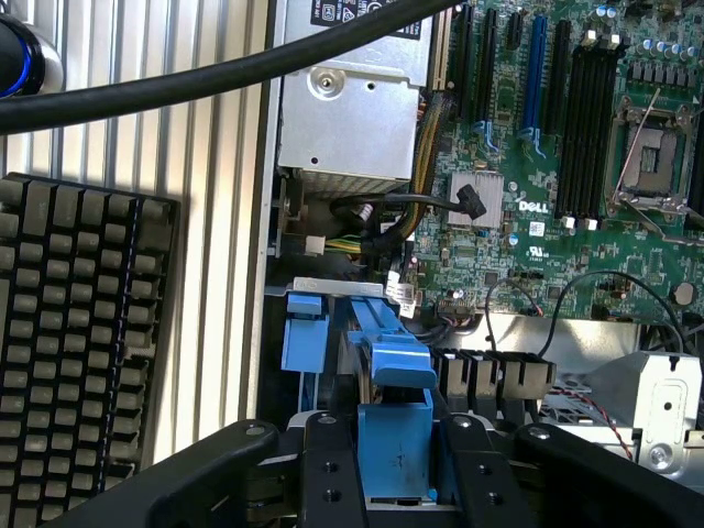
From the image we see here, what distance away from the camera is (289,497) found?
3.96 inches

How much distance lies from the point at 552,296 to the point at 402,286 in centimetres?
15.8

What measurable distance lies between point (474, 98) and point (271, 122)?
0.216 meters

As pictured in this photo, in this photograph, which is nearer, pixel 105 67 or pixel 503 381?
pixel 503 381

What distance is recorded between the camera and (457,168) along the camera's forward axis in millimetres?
348

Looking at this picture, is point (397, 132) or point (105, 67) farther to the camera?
point (105, 67)

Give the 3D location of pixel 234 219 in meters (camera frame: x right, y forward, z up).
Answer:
(-0.094, 0.349, 0.040)

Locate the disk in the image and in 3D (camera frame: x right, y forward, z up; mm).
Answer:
(396, 441), at (12, 116, -47)

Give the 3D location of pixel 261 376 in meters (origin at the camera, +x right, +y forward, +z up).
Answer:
(-0.042, 0.199, -0.050)

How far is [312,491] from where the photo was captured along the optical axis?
0.260 feet

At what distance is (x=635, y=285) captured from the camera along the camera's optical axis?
37.3 cm

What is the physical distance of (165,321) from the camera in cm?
34.3

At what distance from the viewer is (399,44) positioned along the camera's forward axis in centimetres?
19.1

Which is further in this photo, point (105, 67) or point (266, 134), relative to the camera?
point (105, 67)

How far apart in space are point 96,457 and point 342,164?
296mm

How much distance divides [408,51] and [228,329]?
9.86 inches

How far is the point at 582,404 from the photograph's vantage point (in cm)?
32.7

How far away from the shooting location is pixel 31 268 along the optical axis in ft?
1.011
